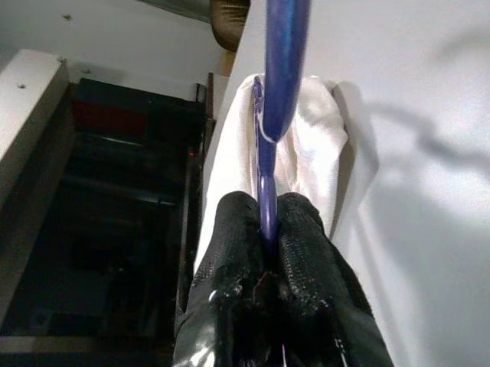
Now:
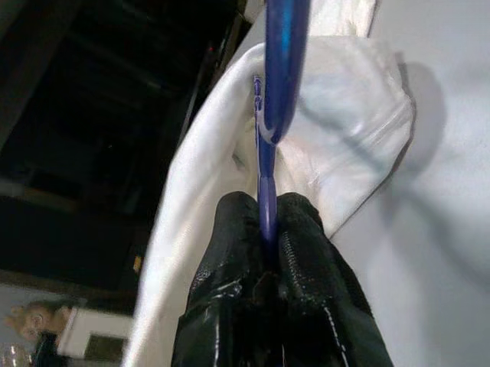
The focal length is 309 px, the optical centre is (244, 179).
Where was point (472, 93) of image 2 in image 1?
[361, 134]
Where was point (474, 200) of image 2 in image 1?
[389, 225]
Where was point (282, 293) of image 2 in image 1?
on the gripper
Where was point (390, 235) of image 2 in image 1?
hidden
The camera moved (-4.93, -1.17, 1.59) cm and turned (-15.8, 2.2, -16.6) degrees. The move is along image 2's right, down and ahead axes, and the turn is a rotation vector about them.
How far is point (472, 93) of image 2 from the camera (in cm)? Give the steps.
Same point in image 1: (361, 134)
Lens distortion: small
Without the rotation = (361, 134) rotated by (15.8, -2.2, 16.6) degrees = (376, 81)
Parallax in x = 376 - 472 = -96 px
Pixels from centre = 376 - 244 = 132 px
Depth = (focal length × move right - pixels from centre × move ahead) / parallax = (309 × (-4.93) - 132 × 1.59) / (-96) = (-1523.37 - 209.88) / (-96) = -1733.25 / (-96) = 18.1 cm
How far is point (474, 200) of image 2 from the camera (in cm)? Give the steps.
Same point in image 1: (389, 225)
Lens distortion: small
Without the rotation = (389, 225) rotated by (15.8, -2.2, 16.6) degrees = (366, 177)
Parallax in x = 366 - 474 = -108 px
Pixels from centre = 366 - 244 = 122 px
Depth = (focal length × move right - pixels from centre × move ahead) / parallax = (309 × (-4.93) - 122 × 1.59) / (-108) = (-1523.37 - 193.98) / (-108) = -1717.35 / (-108) = 15.9 cm
